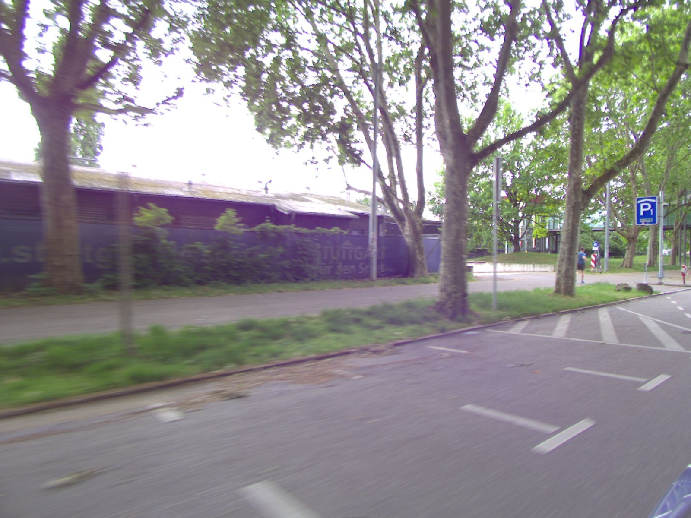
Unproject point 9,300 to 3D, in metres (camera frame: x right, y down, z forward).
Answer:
(-7.96, 0.93, 10.43)

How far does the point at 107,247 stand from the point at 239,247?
426 centimetres

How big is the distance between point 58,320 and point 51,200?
399cm

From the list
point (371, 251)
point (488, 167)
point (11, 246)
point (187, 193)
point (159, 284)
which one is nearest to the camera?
point (11, 246)

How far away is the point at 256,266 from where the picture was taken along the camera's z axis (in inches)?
620

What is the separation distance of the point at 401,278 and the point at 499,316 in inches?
301

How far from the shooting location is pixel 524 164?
35.0 meters

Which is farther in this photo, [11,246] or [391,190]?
[391,190]

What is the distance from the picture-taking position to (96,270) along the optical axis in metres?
13.1

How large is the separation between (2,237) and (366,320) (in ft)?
33.0

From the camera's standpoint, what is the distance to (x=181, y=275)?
14.2 metres

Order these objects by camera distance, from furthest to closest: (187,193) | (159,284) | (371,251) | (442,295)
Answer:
(187,193) → (371,251) → (159,284) → (442,295)

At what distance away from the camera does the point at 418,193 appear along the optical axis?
20621 mm

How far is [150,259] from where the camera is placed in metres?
13.8

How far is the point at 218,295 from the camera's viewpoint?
12711 millimetres

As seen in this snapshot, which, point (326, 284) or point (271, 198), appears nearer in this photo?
point (326, 284)

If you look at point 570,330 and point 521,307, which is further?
point 521,307

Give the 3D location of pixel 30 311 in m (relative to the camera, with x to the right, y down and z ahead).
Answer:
(-6.76, 1.08, 9.43)

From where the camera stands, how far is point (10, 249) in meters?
11.9

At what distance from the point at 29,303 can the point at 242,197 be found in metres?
12.5

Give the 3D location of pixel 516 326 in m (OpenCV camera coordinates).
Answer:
(4.18, 1.57, 10.33)

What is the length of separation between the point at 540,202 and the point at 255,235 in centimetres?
3196

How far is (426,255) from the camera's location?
804 inches
